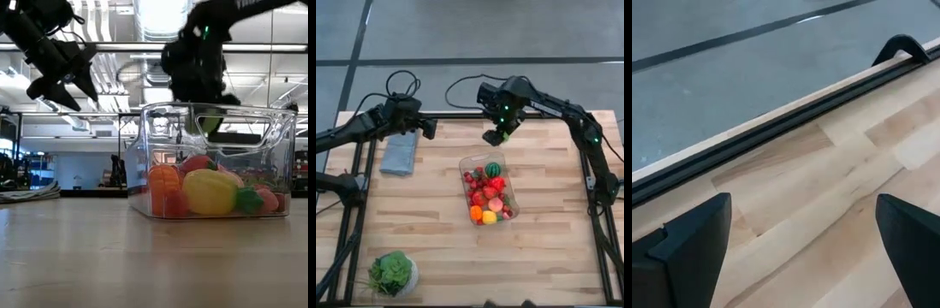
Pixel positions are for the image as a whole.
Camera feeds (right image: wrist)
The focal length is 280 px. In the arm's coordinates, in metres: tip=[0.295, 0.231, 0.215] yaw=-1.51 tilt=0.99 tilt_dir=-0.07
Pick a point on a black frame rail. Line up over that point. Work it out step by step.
Black frame rail: pixel (760, 140)
Where the gripper would land: (749, 296)
Gap right in the image ≈ -0.001 m
Gap up in the image ≈ 0.178 m
Image right, in the arm's axes = (cos(yaw), sin(yaw)) = (cos(-1.51), sin(-1.51)) = (0.061, -0.998)
Image up, in the arm's axes = (-sin(yaw), cos(yaw)) = (0.998, 0.061)
Move = gap right · image right + gap up · image up = -0.001 · (0.061, -0.998) + 0.178 · (0.998, 0.061) = (0.178, 0.012) m
Target = tip + move = (0.295, 0.231) + (0.178, 0.012) = (0.473, 0.243) m
Distance to move = √(0.178² + 0.012²) = 0.178 m
Lined up already (within 0.02 m)? 0.178 ≥ 0.02, so no
